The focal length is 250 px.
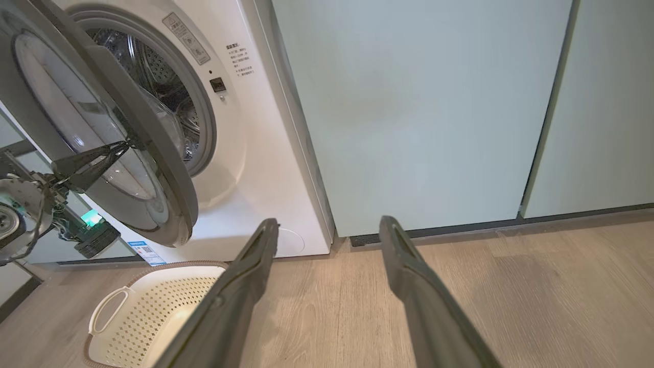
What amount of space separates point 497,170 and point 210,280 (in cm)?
69.2

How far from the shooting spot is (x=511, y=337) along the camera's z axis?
453mm

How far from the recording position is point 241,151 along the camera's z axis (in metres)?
0.52

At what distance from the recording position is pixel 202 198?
1.994 feet

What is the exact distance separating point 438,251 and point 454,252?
0.04 meters

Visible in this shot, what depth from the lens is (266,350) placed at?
0.53 m

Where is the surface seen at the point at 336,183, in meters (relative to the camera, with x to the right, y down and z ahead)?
(0.022, 0.000, 0.538)

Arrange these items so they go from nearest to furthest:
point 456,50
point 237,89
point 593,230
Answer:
point 456,50 → point 237,89 → point 593,230

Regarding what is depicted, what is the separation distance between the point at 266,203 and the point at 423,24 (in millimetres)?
458

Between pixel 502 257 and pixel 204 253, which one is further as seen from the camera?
pixel 204 253

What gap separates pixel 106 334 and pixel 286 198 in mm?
488

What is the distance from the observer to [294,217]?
0.60 meters

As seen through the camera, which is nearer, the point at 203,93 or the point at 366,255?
the point at 203,93

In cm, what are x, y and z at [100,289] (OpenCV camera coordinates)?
(-79.5, 37.2, 83.9)

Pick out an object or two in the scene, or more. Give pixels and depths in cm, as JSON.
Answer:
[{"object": "washing machine", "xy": [265, 168], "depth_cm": 52.3}, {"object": "basket", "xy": [154, 306], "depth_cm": 62.6}, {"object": "steel drum", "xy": [168, 96], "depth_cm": 48.5}]

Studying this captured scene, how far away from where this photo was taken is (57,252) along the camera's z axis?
865 millimetres

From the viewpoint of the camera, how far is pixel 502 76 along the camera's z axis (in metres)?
0.39

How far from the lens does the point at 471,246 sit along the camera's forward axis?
638mm
